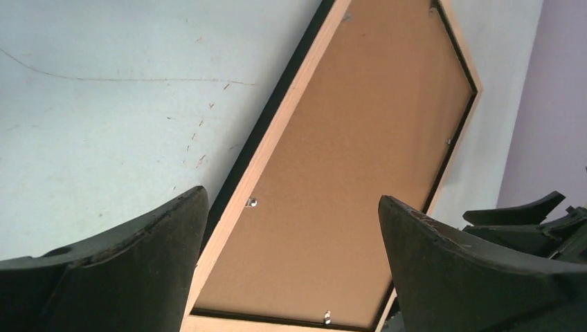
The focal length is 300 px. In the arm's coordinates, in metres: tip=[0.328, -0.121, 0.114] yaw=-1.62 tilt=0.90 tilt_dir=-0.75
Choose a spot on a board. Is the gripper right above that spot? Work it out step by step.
Board: pixel (360, 159)
Going straight down, the gripper lands at: (207, 165)
Offset right in the picture ≈ 0.178 m
Offset up in the picture ≈ -0.020 m, after correcting for the viewing angle (in raw pixels, the point is above the landing spot)
Picture right, in the arm's axes = (cos(yaw), sin(yaw)) = (cos(-1.62), sin(-1.62)) = (-0.049, -0.999)
Picture up, in the arm's axes = (-sin(yaw), cos(yaw)) = (0.999, -0.049)
Move = offset right * picture right + offset up * picture up = 0.178 * (-0.049, -0.999) + (-0.020) * (0.999, -0.049) = (-0.029, -0.177) m
New position = tip + move = (0.328, -0.121) + (-0.029, -0.177) = (0.299, -0.298) m
Distance to move = sqrt((-0.029)^2 + (-0.177)^2) = 0.179 m
Lined up (within 0.02 m)? 0.179 >= 0.02, so no
